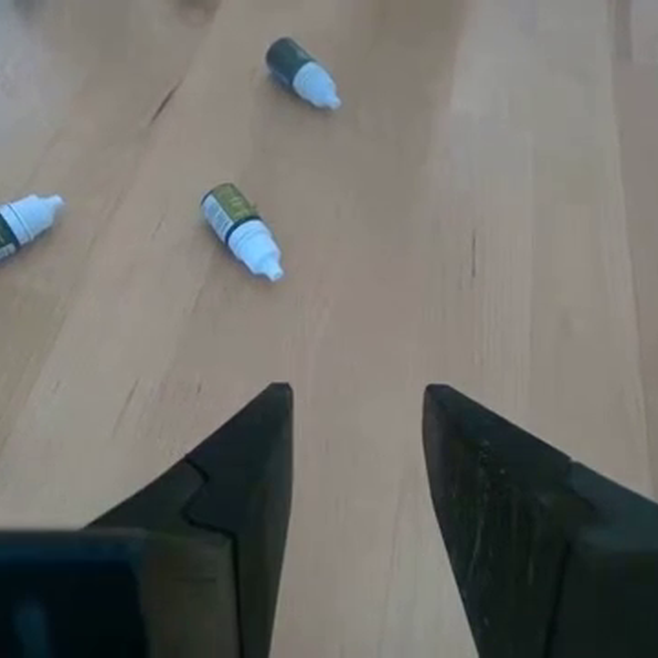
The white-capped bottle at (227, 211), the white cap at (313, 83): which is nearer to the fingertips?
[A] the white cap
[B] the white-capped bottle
B
